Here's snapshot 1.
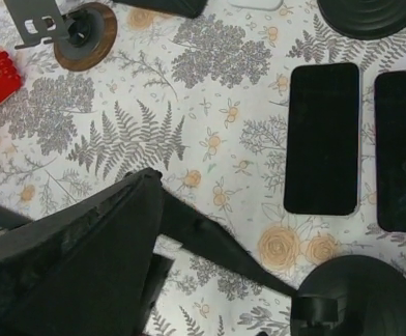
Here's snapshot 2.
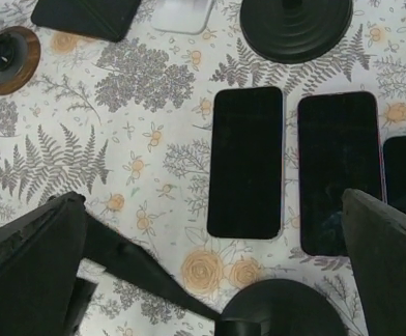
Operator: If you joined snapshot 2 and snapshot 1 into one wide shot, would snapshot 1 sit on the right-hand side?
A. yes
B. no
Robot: B. no
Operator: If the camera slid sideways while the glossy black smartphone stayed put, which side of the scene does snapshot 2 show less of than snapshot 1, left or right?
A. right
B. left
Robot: B. left
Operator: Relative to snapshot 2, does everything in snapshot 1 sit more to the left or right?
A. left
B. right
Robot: B. right
